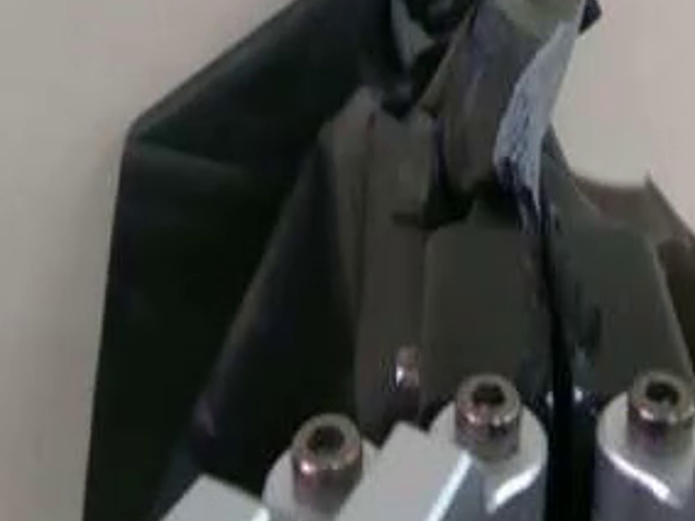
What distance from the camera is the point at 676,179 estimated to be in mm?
552

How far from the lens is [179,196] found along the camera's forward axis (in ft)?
1.46

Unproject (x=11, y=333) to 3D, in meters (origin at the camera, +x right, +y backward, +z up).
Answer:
(-0.188, -0.480, -0.030)

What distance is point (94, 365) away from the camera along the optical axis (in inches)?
19.62

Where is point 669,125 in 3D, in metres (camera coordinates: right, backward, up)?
(0.229, -0.535, 0.071)

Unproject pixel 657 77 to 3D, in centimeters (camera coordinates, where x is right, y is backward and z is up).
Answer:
(21.4, -51.8, 9.4)

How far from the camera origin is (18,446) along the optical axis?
50.7 cm

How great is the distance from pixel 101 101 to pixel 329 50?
12.4cm

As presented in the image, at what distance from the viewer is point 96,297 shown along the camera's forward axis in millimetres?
483

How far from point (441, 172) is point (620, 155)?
432mm

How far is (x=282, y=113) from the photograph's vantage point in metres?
0.43

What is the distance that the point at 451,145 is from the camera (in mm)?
140

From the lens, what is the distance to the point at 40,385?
0.50 m

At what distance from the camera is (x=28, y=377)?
492 millimetres
